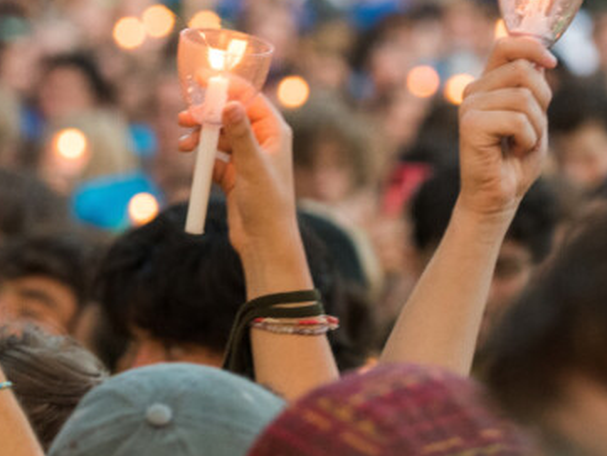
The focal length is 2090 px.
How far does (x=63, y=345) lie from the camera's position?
315 cm

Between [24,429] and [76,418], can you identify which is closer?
[76,418]

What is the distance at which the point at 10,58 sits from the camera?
10152 mm

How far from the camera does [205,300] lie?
358cm

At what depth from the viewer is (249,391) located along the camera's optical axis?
2.11m

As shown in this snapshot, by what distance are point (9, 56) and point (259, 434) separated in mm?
8445

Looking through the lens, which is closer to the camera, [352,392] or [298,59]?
[352,392]

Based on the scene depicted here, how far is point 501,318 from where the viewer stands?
5.70 feet

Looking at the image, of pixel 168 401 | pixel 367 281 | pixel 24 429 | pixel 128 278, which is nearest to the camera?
pixel 168 401

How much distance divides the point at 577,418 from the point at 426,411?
204 millimetres

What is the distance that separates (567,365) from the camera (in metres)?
1.61

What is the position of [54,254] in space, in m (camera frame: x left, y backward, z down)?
(0.58, -4.84, 0.06)

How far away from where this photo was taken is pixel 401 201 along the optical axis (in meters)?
7.10

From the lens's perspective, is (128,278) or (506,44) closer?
(506,44)

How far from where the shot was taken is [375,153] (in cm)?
743

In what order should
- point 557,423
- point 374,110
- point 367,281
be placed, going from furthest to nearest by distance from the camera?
point 374,110, point 367,281, point 557,423

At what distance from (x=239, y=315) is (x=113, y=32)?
9601 millimetres

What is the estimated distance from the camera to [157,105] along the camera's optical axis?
10.1 meters

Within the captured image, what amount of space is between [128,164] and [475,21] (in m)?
6.11

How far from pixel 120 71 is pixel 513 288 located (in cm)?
626

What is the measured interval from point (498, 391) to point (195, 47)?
1.38 meters

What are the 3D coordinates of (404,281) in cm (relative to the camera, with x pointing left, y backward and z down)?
(-28, -591, 15)

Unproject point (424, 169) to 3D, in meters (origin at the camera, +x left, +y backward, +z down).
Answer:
(-0.39, -6.79, -0.19)
